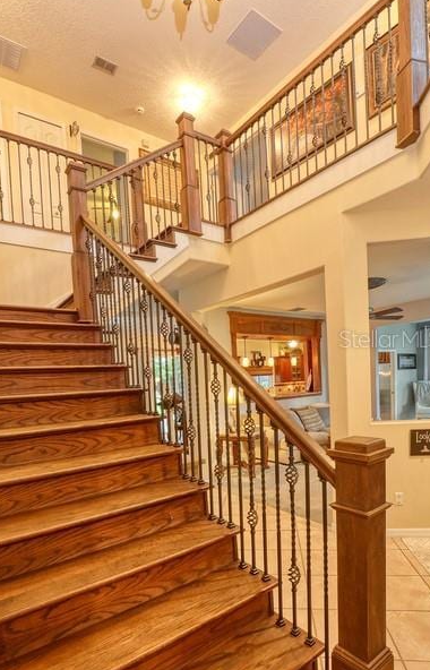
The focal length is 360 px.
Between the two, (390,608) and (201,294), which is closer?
(390,608)

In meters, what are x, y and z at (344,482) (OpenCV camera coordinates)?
(0.47, 0.53, 1.29)

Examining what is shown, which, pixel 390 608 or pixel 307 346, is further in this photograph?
pixel 307 346

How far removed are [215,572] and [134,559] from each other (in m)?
0.43

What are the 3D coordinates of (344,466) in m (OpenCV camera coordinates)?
(0.46, 0.47, 1.28)

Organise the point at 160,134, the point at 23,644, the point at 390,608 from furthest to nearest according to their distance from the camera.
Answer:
the point at 160,134, the point at 390,608, the point at 23,644

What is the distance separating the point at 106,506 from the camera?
1760mm

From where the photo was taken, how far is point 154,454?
208 centimetres

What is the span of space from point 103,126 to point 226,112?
1.97 metres

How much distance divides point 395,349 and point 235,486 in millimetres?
6303

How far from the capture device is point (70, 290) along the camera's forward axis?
4.51 m

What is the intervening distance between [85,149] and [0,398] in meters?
5.15

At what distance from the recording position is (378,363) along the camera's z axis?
8.69m

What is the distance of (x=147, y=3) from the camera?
9.83 ft

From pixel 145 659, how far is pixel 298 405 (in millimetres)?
6422

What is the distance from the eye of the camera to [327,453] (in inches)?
51.6

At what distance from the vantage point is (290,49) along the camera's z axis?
4.70m

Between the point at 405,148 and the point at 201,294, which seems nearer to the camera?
the point at 405,148

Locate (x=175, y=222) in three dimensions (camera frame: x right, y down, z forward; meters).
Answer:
(-0.64, -1.85, 5.92)

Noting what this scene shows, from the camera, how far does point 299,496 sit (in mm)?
4406

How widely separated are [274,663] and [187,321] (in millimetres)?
1566

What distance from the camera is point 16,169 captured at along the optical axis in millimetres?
4710

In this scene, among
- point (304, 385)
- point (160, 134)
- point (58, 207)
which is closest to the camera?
point (58, 207)
